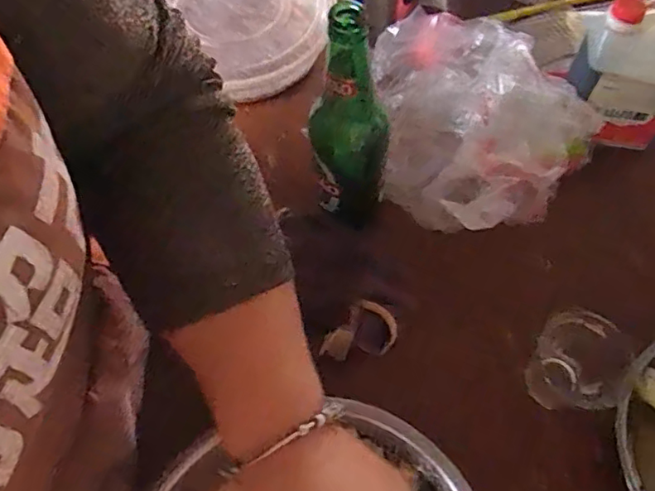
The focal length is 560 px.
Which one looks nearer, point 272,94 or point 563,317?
point 563,317

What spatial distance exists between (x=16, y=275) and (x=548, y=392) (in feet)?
1.446

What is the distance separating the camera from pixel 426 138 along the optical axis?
616 millimetres

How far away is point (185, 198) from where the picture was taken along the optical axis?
318 millimetres

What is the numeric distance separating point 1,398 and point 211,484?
0.300 m

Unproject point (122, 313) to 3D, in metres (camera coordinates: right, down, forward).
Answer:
(-0.139, 0.045, 0.400)

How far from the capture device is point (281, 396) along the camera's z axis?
311 mm

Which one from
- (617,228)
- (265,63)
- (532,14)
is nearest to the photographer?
(265,63)

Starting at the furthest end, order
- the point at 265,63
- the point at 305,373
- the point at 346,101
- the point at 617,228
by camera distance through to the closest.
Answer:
1. the point at 617,228
2. the point at 265,63
3. the point at 346,101
4. the point at 305,373

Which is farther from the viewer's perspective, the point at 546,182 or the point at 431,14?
the point at 431,14

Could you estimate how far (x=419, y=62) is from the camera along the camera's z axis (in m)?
0.596

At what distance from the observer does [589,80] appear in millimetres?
526

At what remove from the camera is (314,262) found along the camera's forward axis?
52.7cm

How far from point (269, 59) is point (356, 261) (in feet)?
0.818

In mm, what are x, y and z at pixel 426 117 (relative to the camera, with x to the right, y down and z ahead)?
(112, -143, 613)

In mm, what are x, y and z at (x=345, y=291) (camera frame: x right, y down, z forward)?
(18, 42, 515)

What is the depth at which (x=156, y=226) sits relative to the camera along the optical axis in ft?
1.063

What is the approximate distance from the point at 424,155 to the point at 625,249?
427 millimetres

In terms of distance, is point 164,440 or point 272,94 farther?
point 272,94

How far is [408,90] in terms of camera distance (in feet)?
1.960

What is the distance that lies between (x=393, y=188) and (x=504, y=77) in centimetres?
16.4

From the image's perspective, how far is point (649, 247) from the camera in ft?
2.643

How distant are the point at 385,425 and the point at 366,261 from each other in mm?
159
